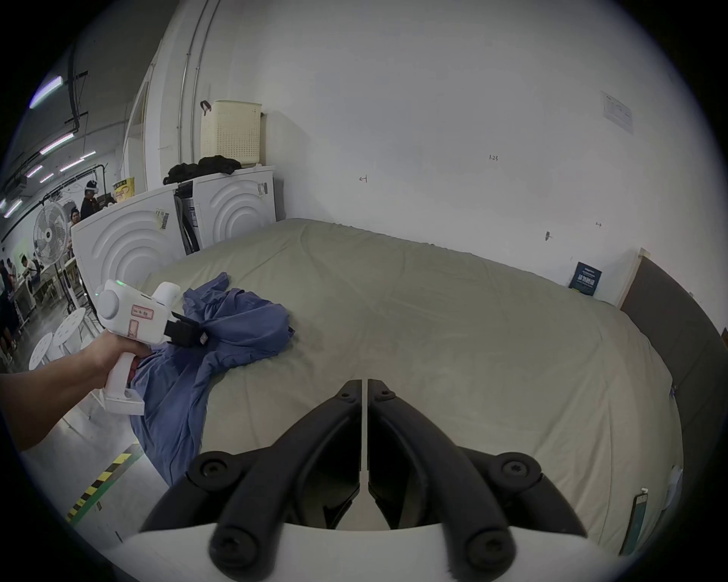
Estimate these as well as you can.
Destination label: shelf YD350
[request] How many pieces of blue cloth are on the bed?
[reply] Just one
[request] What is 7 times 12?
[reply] 84
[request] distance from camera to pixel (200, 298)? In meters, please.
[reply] Depth: 0.479m.
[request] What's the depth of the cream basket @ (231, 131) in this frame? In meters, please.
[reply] Roughly 0.938m from the viewpoint.
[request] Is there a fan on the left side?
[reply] Yes, a fan stands on the left side.
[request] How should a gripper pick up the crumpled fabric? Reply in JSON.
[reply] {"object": "crumpled fabric", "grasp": "pinch a raised fold", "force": "gentle", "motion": "lift slowly so it doesn't snag"}
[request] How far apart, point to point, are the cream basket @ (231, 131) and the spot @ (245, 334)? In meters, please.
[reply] Best guess: 1.389m.
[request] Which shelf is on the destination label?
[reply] The destination label says shelf YD350.
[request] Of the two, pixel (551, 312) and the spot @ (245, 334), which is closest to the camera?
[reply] The spot @ (245, 334) is closer.
